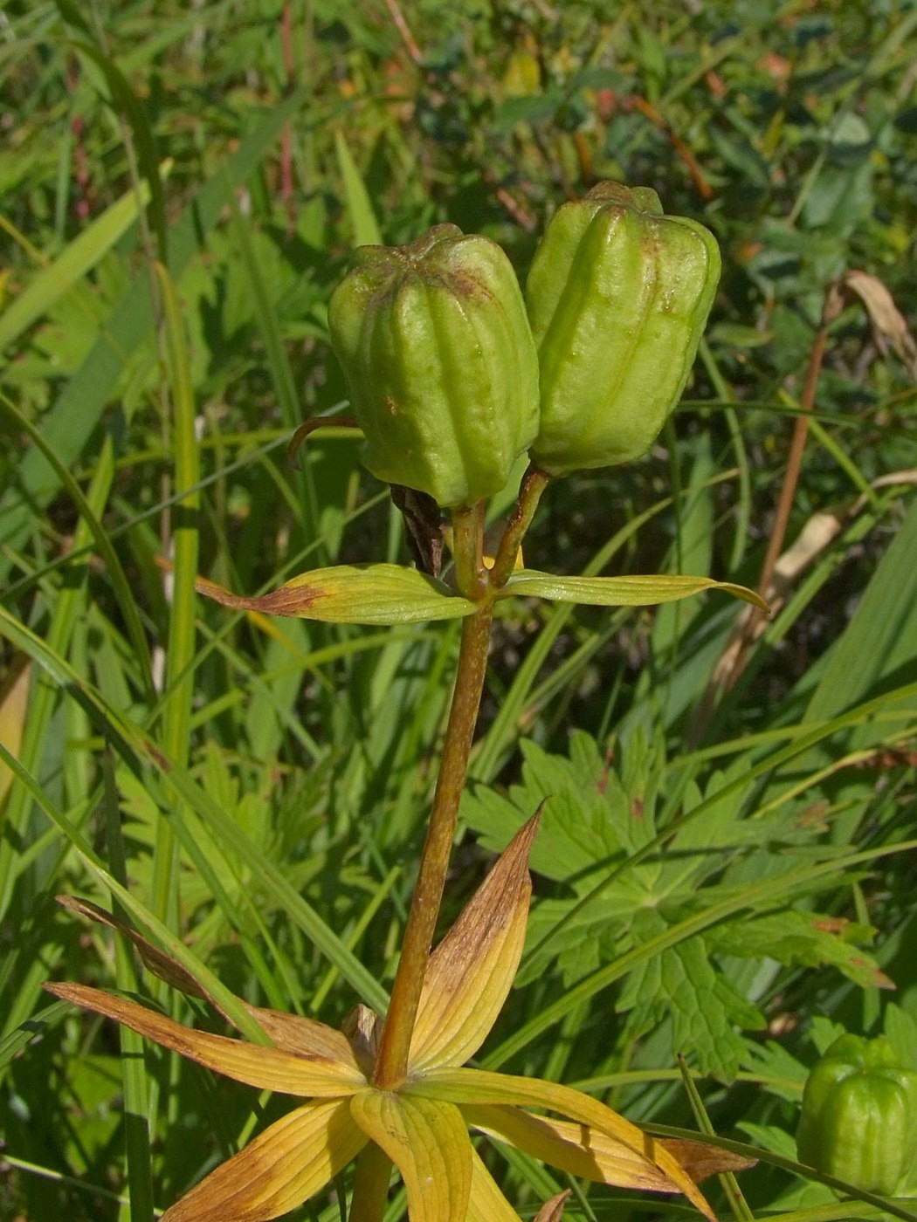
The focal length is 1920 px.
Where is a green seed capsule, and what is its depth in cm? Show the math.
Location: (614, 324)
Edge pixels: (584, 468), (644, 187)
Size in the image = sqrt((644 - 584)**2 + (468 - 187)**2) = 287 px
Real size ~ 3.9 cm
Distance = focal length * real size / size in the image = 1920 * 3.9 / 287 = 26.1 cm
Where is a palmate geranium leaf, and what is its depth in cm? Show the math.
Location: (688, 1001)
Edge pixels: (632, 925), (741, 1062)
Size in the image = sqrt((741 - 632)**2 + (1062 - 925)**2) = 175 px
Real size ~ 3.3 cm
Distance = focal length * real size / size in the image = 1920 * 3.3 / 175 = 36.2 cm
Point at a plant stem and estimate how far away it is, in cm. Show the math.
Location: (436, 853)
Edge pixels: (388, 1088), (483, 607)
Size in the image = sqrt((483 - 388)**2 + (1088 - 607)**2) = 490 px
Real size ~ 7.1 cm
Distance = focal length * real size / size in the image = 1920 * 7.1 / 490 = 27.8 cm
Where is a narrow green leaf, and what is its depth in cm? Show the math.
Location: (354, 596)
Edge pixels: (199, 592), (476, 607)
Size in the image = sqrt((476 - 199)**2 + (607 - 592)**2) = 277 px
Real size ~ 3.9 cm
Distance = focal length * real size / size in the image = 1920 * 3.9 / 277 = 27.0 cm
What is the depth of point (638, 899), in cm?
39.9
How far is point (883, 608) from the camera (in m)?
0.46
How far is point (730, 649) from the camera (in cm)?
48.8
